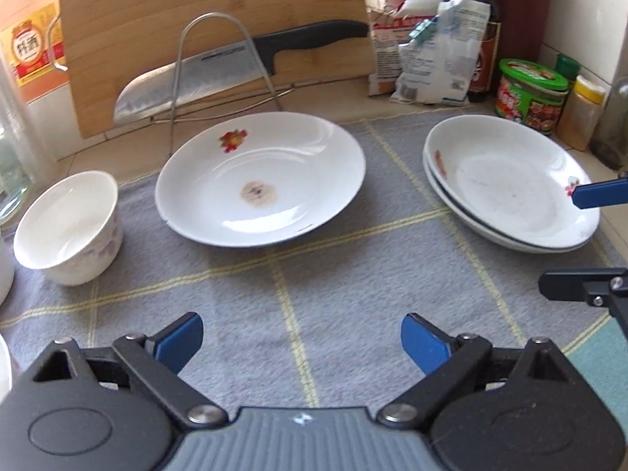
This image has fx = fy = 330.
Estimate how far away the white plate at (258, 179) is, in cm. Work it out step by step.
Physical span ~ 17.7 cm
Opposite edges: (156, 205), (363, 153)
Span in pixels = sqrt((363 - 156)**2 + (205 - 153)**2) = 213 px
Distance = focal length * physical span / span in pixels = 330 * 17.7 / 213 = 27.4 cm
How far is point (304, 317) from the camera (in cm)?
21.3
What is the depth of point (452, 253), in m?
0.24
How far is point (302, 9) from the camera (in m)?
0.30
